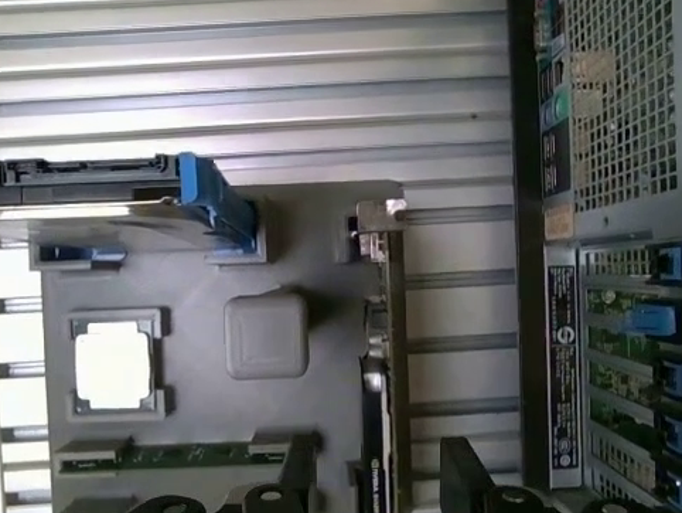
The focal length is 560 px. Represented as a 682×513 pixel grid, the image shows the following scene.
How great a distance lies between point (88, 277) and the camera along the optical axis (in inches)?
13.00

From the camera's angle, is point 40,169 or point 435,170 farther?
point 435,170

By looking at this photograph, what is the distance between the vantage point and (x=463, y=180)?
34.3 cm

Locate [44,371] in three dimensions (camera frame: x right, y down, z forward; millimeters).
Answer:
(-178, 69, 328)

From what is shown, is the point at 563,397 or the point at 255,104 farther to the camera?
the point at 255,104

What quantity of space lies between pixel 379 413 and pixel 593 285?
0.469ft

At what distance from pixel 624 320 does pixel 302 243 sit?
0.180 metres

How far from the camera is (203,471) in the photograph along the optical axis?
30.1 cm

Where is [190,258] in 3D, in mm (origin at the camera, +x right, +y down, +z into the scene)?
(-90, 1, 333)

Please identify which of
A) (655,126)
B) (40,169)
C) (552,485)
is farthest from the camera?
(552,485)

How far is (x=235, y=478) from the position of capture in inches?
11.91

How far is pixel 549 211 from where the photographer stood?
1.032ft

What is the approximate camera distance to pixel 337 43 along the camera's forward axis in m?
0.345

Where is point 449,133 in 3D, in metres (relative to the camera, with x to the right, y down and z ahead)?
(0.066, -0.075, 0.344)

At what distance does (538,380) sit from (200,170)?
23.8 centimetres

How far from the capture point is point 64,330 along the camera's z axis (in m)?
0.325

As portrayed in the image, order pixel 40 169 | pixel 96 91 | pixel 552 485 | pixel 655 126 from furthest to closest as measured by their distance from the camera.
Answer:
pixel 96 91 → pixel 552 485 → pixel 655 126 → pixel 40 169

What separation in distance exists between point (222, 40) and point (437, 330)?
0.724 feet

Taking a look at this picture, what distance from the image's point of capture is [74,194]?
184 millimetres

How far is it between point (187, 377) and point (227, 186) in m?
0.153

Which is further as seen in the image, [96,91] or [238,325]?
[96,91]

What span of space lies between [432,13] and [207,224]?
21.4 centimetres

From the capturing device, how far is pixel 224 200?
21.7 cm
